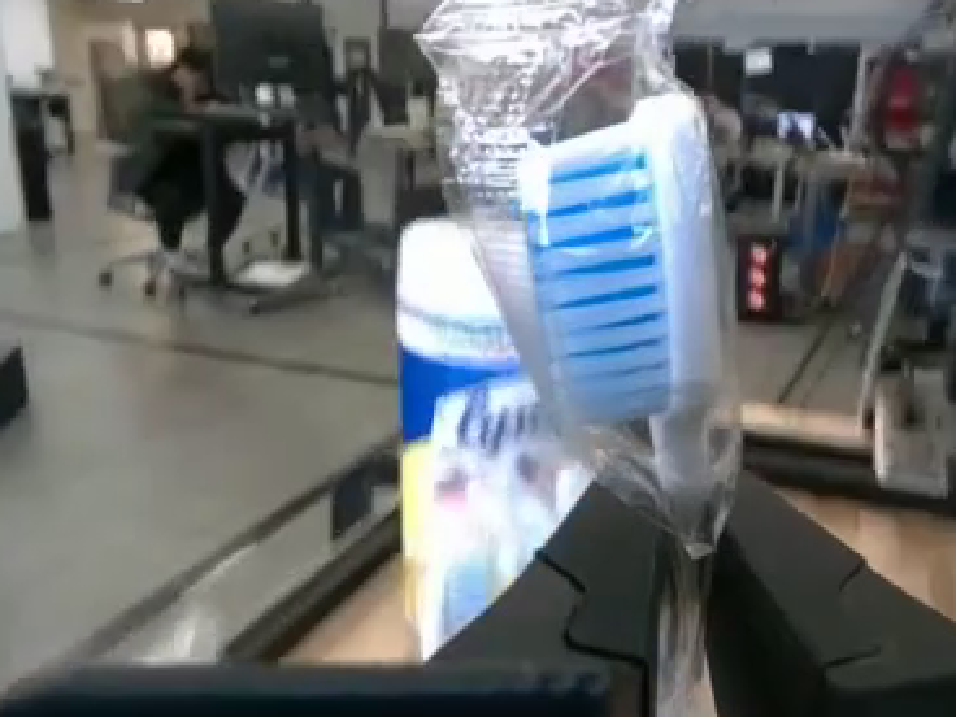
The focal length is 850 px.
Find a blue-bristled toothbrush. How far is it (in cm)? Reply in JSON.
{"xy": [622, 323], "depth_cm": 8.5}
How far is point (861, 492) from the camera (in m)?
0.60
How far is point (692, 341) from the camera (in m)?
0.09
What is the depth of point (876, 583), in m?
0.07
